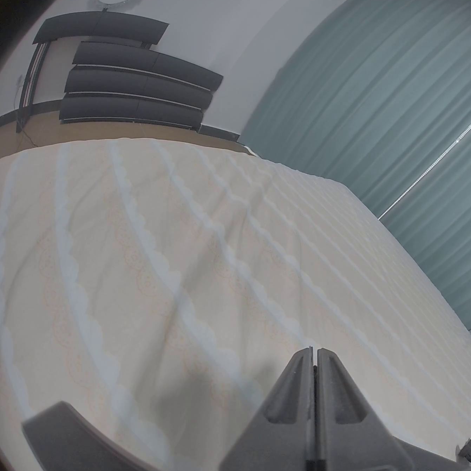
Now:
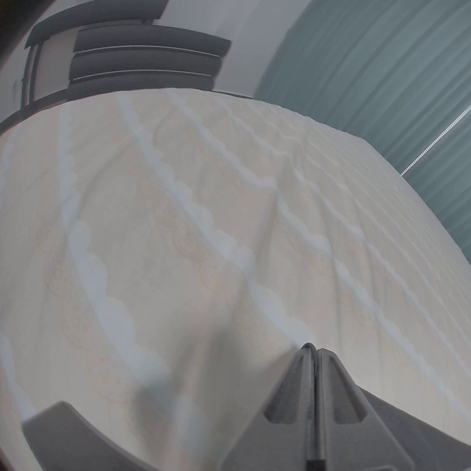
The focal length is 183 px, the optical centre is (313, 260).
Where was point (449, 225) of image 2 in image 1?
[430, 266]
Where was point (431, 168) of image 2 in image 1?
[409, 210]
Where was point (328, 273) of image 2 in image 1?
[234, 398]
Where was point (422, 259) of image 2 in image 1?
[388, 332]
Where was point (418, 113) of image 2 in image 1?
[397, 156]
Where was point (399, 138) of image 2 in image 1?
[378, 181]
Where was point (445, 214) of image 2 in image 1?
[425, 256]
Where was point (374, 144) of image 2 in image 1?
[354, 188]
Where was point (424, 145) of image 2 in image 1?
[403, 188]
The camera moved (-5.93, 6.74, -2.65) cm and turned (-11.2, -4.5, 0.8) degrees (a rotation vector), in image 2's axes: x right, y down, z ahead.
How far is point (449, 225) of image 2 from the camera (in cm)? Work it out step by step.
Same point in image 1: (430, 266)
Lens distortion: too large to triangulate
Depth by eye ≈ 120.2 cm
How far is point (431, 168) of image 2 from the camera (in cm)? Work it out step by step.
Same point in image 1: (409, 210)
Lens distortion: too large to triangulate
Depth by eye ≈ 108.9 cm
